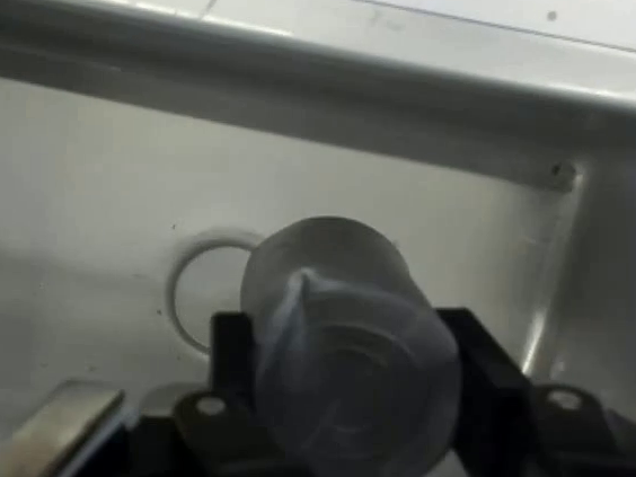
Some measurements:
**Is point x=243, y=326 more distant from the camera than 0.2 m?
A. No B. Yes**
A

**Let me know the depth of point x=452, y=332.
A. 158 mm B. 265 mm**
A

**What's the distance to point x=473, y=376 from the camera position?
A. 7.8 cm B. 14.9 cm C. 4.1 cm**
B

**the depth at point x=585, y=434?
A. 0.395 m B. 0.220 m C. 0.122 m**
C

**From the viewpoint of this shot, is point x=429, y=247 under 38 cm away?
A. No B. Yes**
B

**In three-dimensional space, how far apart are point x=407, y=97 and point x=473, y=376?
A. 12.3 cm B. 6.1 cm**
A

